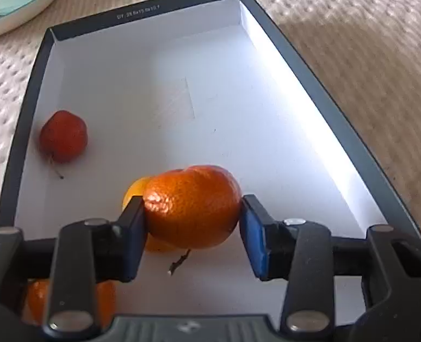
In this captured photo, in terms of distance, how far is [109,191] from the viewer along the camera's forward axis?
230 millimetres

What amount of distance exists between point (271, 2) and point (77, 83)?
205 mm

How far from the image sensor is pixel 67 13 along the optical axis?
1.388ft

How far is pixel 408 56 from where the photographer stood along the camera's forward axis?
0.283 metres

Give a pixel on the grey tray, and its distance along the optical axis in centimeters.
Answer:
(331, 115), 19.8 centimeters

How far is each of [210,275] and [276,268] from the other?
91mm

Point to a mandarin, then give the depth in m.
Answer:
(191, 206), 0.130 m

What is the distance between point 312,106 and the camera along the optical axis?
0.726 feet

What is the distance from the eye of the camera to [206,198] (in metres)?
0.132

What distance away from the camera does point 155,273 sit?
192 millimetres

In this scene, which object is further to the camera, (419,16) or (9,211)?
(419,16)

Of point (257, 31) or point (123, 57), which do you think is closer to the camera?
point (257, 31)

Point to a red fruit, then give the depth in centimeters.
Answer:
(63, 135), 23.6 centimeters

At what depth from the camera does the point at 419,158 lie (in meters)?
0.216

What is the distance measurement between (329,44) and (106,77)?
0.184m

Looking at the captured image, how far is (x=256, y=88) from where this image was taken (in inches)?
10.90

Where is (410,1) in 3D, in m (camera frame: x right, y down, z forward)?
(0.203, -0.161, 0.341)

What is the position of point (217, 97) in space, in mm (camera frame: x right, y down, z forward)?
(5, -51, 276)

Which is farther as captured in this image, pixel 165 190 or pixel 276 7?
pixel 276 7
